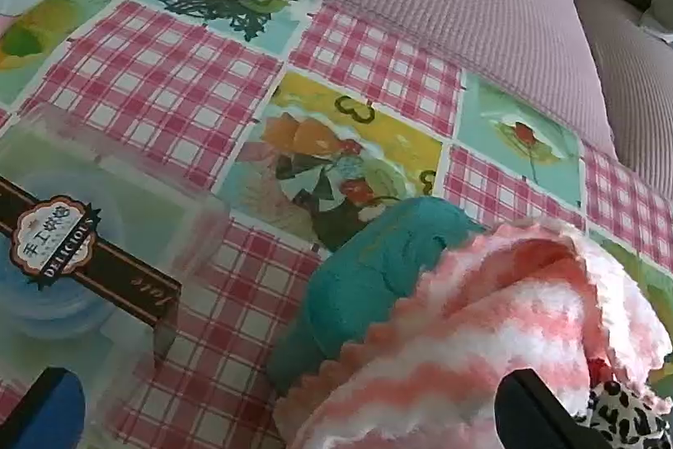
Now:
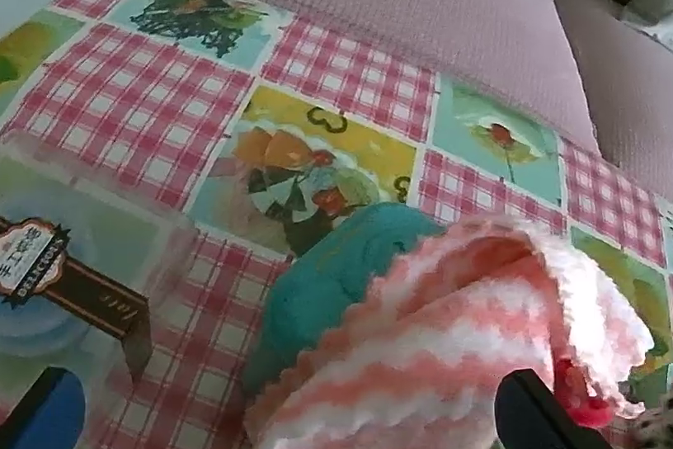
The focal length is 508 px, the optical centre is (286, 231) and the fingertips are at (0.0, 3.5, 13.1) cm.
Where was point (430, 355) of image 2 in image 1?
[479, 356]
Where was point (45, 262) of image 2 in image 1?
[74, 242]
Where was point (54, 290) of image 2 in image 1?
[84, 272]
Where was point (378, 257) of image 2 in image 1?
[421, 252]
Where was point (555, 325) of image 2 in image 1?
[590, 328]
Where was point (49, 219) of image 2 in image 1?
[78, 198]
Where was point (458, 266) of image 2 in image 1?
[500, 265]
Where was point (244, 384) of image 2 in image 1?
[270, 374]
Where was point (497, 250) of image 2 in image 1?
[535, 251]
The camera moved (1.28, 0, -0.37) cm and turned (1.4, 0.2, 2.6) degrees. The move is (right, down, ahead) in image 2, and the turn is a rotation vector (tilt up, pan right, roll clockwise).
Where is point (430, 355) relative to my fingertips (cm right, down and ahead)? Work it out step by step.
Same point in image 1: (479, 356)
Lens distortion: too large to triangulate
Estimated depth: about 11.9 cm
Right of the camera: about 3.6 cm
Down from the camera: about 3.0 cm
From the fingertips = (right, down, depth) - fingertips = (3.6, 3.0, 11.9) - (0.0, 3.5, 13.1) = (3.6, -0.5, -1.2) cm
Between the fingers? maybe
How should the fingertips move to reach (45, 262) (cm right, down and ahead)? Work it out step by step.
Same point in image 1: (74, 242)
Lens distortion: too large to triangulate
Estimated depth: about 16.2 cm
Right of the camera: about -8.3 cm
Down from the camera: about 1.0 cm
From the fingertips = (right, down, depth) - fingertips = (-8.3, 1.0, 16.2) - (0.0, 3.5, 13.1) = (-8.3, -2.5, 3.1) cm
Between the fingers? no
